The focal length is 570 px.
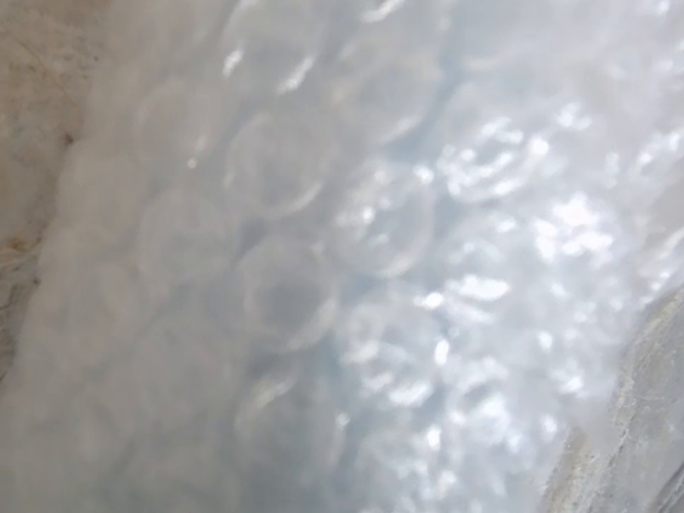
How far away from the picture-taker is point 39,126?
0.250ft

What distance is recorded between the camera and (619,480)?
25.3 cm

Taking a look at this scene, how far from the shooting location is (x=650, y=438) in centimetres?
25.9

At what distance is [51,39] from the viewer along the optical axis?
0.07m

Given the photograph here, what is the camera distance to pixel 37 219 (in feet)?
0.26

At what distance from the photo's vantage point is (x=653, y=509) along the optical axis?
0.28 meters

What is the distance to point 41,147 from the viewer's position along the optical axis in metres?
0.08

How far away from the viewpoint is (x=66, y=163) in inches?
3.13

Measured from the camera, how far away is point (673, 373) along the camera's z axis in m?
0.25
